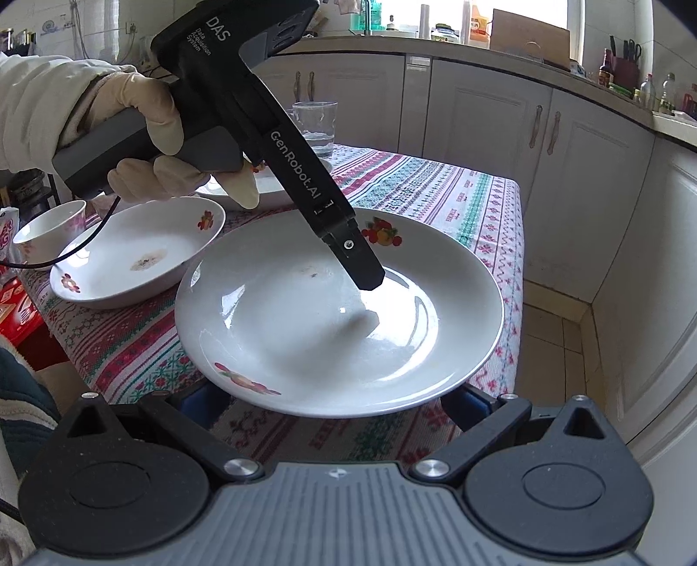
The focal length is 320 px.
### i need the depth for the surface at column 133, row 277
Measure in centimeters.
The depth is 25.1 centimeters.

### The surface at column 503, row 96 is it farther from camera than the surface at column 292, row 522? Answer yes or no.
Yes.

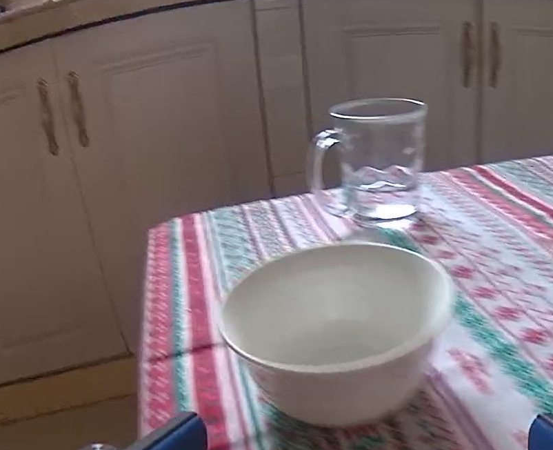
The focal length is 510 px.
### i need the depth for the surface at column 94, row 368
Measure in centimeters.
The depth is 107.1 centimeters.

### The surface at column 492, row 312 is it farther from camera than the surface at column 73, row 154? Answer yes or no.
No.

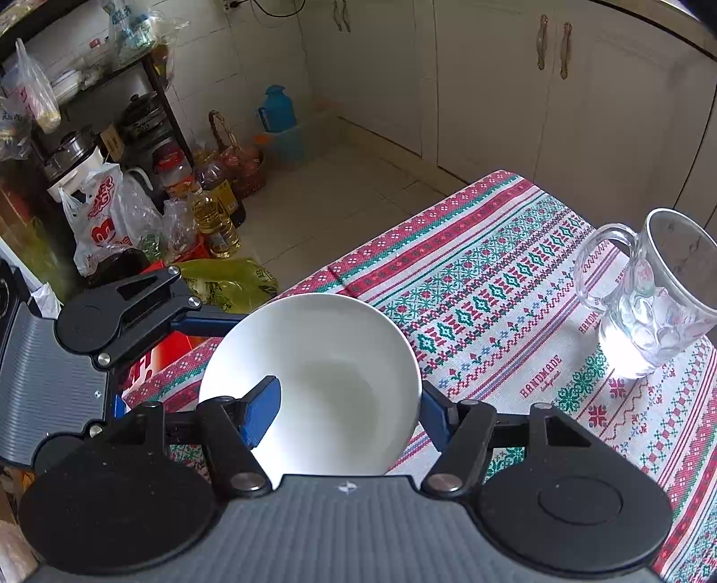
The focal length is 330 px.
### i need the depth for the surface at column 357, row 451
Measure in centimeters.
The depth is 14.5 centimeters.

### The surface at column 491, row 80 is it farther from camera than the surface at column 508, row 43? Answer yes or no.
Yes.

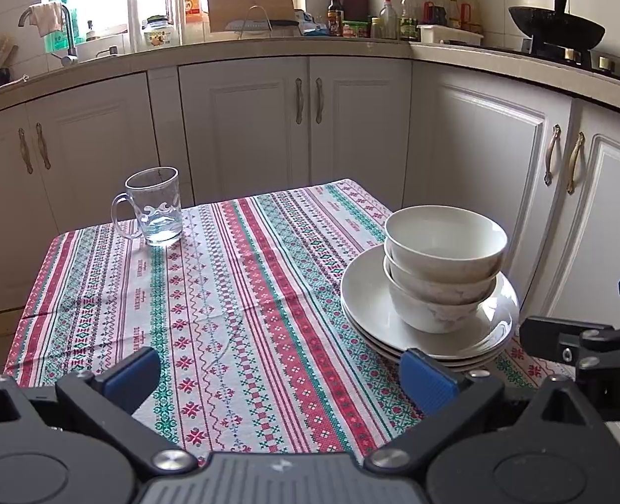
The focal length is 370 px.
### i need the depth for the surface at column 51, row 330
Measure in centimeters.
The depth is 35.8 centimeters.

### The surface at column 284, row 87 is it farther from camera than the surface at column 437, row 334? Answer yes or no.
Yes.

